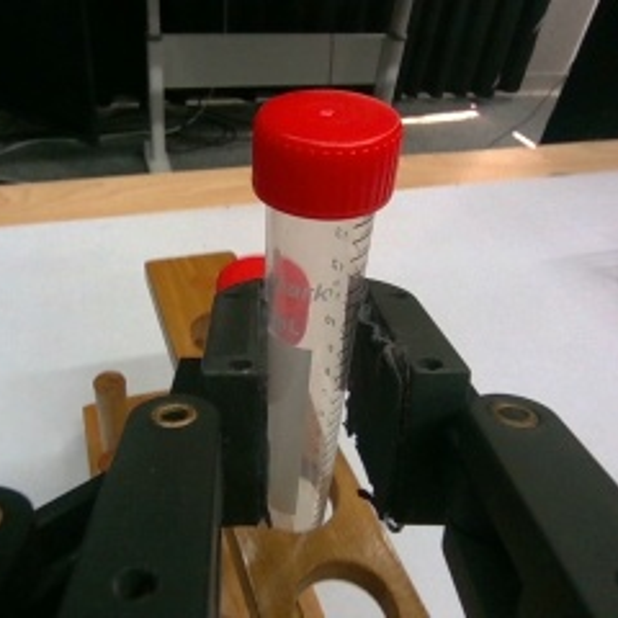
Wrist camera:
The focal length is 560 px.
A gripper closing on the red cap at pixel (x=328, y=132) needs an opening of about 18 mm.
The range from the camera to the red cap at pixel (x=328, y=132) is 66 mm.
